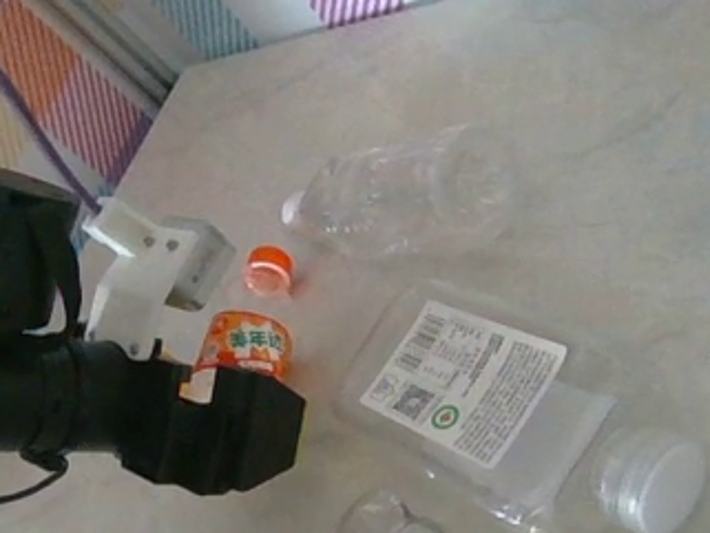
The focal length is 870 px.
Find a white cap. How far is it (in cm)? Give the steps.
Location: (653, 467)
Opposite edges: (625, 527), (672, 432)
Size in pixels = sqrt((672 - 625)^2 + (527 - 432)^2) = 106 px
Physical size: about 3.9 cm
Depth = focal length * physical size / size in pixels = 870 * 3.9 / 106 = 32.0 cm
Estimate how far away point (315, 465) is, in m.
0.487
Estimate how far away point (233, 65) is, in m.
0.798
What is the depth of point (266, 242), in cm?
62.3
